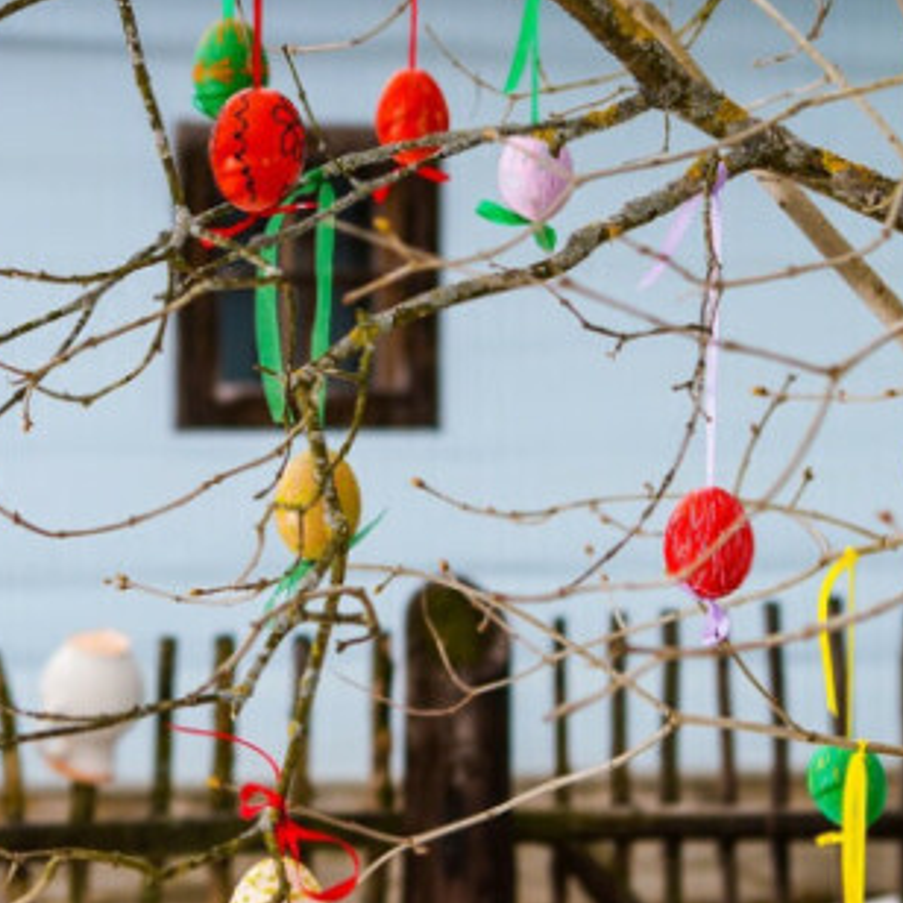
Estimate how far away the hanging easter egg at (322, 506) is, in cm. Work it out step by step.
Edge pixels: (313, 450), (313, 562)
True size ≈ 5.4 cm
Size in pixels = 562 - 450 = 112 px
Focal length ≈ 4900 px
Distance = focal length · true size / size in pixels = 4900 · 5.4 / 112 = 236.2 cm
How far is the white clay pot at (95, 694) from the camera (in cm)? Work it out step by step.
Edge pixels: (92, 630), (93, 786)
True size ≈ 15.1 cm
Size in pixels = √((93 - 92)² + (786 - 630)²) = 156 px
Distance = focal length · true size / size in pixels = 4900 · 15.1 / 156 = 474.3 cm
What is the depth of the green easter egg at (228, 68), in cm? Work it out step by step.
Edge pixels: (213, 22), (213, 119)
True size ≈ 5.0 cm
Size in pixels = 119 - 22 = 97 px
Distance = focal length · true size / size in pixels = 4900 · 5.0 / 97 = 252.6 cm
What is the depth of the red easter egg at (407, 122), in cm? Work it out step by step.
Edge pixels: (410, 66), (410, 166)
True size ≈ 5.3 cm
Size in pixels = 166 - 66 = 100 px
Distance = focal length · true size / size in pixels = 4900 · 5.3 / 100 = 259.7 cm
